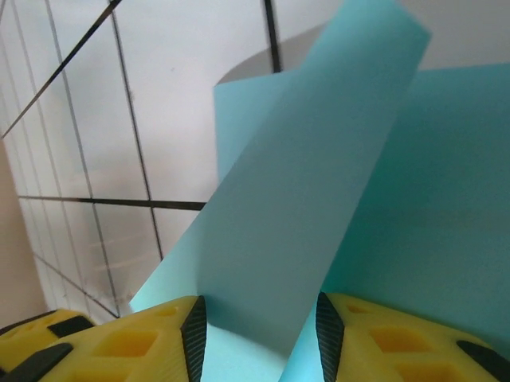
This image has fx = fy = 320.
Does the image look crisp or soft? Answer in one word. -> Soft
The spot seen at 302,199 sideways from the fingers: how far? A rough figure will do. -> Right: 1 cm.
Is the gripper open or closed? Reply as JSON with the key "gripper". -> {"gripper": "open"}
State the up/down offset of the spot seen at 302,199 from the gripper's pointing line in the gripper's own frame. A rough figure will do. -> Up: 3 cm.
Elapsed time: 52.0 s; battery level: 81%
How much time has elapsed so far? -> 52.0 seconds
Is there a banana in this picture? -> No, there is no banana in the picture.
